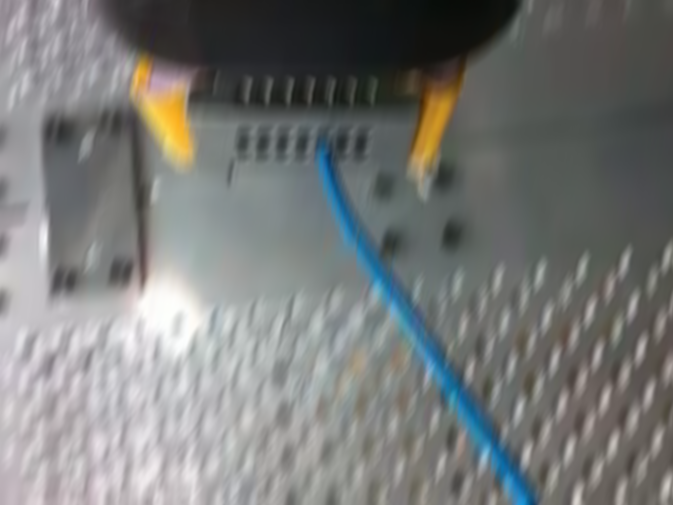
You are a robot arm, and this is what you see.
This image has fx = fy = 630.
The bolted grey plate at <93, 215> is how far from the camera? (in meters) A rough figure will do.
~0.33 m

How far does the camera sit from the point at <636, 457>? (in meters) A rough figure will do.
~0.30 m

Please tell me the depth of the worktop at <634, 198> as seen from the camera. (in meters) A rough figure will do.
~0.32 m

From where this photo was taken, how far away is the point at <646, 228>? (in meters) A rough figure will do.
~0.31 m

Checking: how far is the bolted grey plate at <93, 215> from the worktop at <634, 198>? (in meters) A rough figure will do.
~0.27 m

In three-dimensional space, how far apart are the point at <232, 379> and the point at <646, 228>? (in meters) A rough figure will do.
~0.22 m

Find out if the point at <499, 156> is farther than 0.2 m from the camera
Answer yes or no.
yes

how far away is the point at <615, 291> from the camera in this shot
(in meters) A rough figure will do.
~0.31 m

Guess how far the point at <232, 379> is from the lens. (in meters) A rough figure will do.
~0.32 m

